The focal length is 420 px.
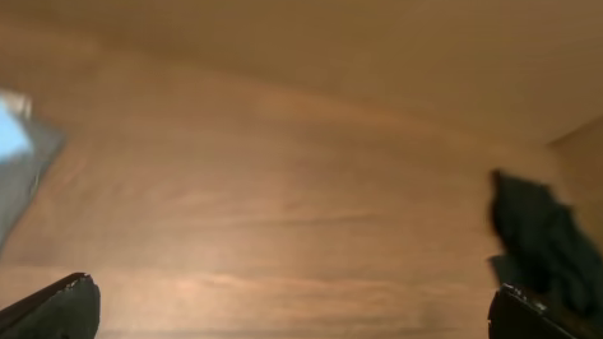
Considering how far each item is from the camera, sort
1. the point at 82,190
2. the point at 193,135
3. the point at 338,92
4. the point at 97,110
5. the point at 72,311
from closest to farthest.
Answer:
the point at 72,311 < the point at 82,190 < the point at 97,110 < the point at 193,135 < the point at 338,92

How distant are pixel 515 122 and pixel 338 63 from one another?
0.501m

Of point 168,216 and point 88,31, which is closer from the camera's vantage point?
point 168,216

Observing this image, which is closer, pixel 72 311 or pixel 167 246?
pixel 72 311

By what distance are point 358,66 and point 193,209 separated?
1.303 ft

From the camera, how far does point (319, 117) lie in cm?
75.5

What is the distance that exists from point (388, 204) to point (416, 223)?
6.6 centimetres

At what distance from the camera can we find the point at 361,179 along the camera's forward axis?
0.748 metres

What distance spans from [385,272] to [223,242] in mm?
279

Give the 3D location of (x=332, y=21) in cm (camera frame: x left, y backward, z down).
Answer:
(-4.9, -64.7, -23.6)

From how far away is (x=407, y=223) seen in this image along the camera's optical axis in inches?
29.84

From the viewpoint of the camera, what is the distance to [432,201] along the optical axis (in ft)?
2.642

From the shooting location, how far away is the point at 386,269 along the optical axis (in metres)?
0.702

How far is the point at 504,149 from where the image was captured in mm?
966

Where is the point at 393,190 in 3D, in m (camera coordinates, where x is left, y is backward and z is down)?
(-0.170, -0.770, 0.038)

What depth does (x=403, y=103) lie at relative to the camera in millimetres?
869

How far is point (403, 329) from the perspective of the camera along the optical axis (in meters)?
0.675

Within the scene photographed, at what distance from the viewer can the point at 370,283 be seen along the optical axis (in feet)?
2.225

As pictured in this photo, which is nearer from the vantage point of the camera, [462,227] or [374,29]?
[374,29]

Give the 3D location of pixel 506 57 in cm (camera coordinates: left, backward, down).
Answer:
(-37.3, -74.3, -20.3)

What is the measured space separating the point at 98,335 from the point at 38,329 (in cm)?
48.6

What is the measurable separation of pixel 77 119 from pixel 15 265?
203 millimetres

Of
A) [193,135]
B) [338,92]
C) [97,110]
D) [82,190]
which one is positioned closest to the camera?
[82,190]
